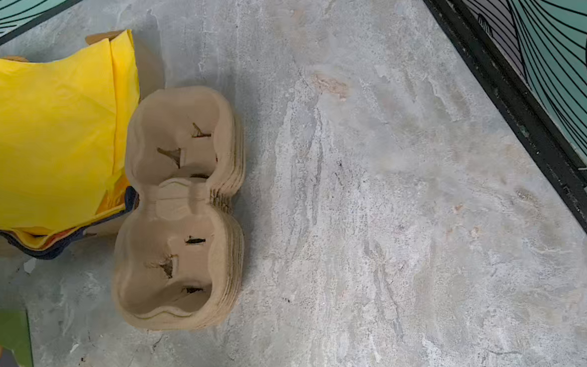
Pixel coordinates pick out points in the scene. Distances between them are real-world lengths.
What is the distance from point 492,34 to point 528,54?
0.182 ft

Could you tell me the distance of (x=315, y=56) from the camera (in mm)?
442

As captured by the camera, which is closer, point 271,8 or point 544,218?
point 544,218

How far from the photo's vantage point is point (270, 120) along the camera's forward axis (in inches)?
16.84

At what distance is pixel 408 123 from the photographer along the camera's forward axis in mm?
387

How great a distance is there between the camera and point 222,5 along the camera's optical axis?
0.500 m

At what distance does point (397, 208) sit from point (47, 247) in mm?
366

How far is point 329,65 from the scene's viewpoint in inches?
17.07

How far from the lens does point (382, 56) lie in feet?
1.384

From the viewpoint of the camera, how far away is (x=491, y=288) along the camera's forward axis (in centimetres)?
31.0

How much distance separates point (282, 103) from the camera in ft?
1.416

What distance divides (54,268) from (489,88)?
546 millimetres

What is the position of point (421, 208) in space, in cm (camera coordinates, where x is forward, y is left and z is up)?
(35.2, -14.3, -2.6)

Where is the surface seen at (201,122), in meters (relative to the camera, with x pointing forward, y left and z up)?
(0.384, 0.093, 0.059)

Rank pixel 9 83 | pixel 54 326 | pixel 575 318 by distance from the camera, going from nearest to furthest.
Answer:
pixel 575 318
pixel 54 326
pixel 9 83

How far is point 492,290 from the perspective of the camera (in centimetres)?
30.9

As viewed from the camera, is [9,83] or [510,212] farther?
[9,83]

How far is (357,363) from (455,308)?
11.2 cm

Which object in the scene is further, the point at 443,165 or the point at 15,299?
the point at 15,299

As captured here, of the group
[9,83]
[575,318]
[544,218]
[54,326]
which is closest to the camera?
[575,318]

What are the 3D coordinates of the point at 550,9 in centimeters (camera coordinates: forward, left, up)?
(31.5, -26.0, 16.4)

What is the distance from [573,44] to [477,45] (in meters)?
0.112

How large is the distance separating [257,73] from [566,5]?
1.120ft
